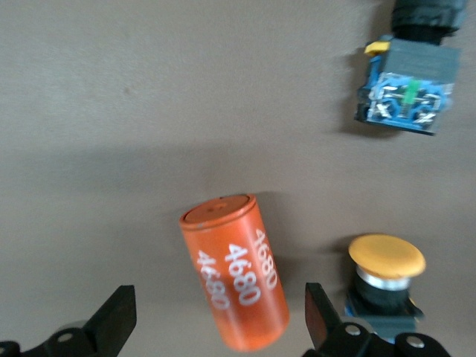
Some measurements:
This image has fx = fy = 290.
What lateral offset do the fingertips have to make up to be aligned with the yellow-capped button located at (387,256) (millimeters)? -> Right 92mm
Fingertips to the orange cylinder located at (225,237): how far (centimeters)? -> 3.6cm
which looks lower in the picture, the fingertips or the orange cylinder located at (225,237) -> The fingertips
